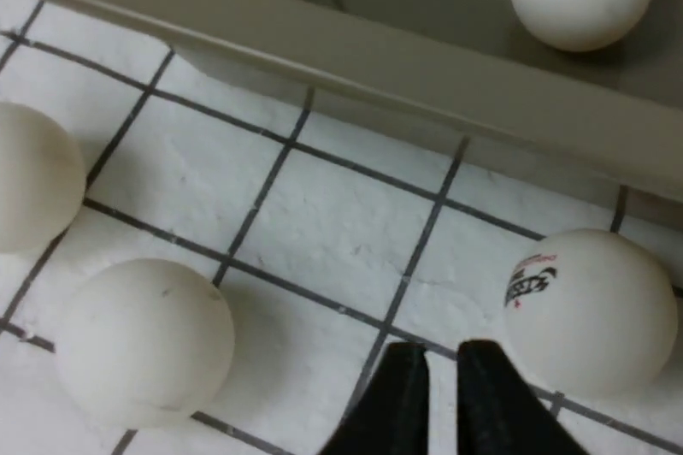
I want to know how far the ball near column 146, row 335 is from the camera. [m] Format: JSON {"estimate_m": 0.172}
Tell me if the ball near column 146, row 335 is wider than 0.06 m. Format: JSON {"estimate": false}
